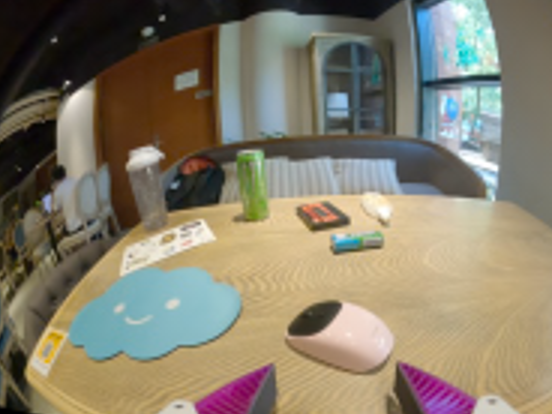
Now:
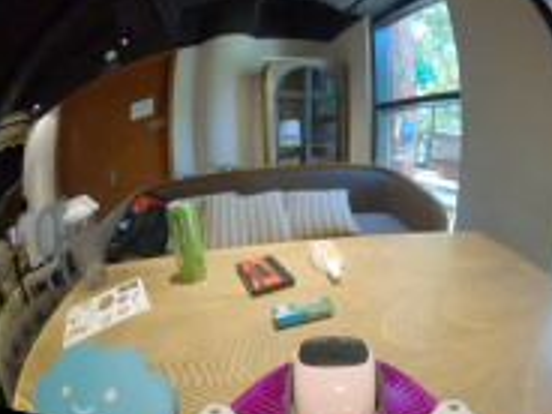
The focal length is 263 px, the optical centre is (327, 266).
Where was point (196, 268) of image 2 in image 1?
[260, 209]
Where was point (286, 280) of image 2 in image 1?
[342, 219]
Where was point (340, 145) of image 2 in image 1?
[387, 118]
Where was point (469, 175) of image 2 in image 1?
[509, 159]
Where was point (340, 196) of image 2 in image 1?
[388, 165]
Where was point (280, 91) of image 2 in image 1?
[327, 65]
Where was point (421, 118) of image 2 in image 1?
[466, 98]
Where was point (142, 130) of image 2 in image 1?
[188, 100]
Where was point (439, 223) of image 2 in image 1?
[479, 194]
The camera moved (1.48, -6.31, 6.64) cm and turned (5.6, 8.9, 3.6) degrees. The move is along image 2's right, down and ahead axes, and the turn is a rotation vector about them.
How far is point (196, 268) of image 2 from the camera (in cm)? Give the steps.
Match in image 1: (260, 209)
Lens distortion: too large to triangulate
Depth ≈ 44.9 cm
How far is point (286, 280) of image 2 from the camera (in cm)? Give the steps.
Match in image 1: (342, 219)
Lens distortion: small
Corrected for the turn = (342, 219) rotated by (-5.6, -8.9, -3.6) degrees = (299, 245)
Shift in y = 245 − 280 = -35 px
Pixels from centre = 245 − 266 = -21 px
Depth = (focal length × move down − pixels from centre × move ahead) ÷ shift = (263 × (-6.31) − (-21) × 6.64) ÷ (-35) = (-1659.53 − (-139.44)) ÷ (-35) = -1520.09 ÷ (-35) = 43.4 cm
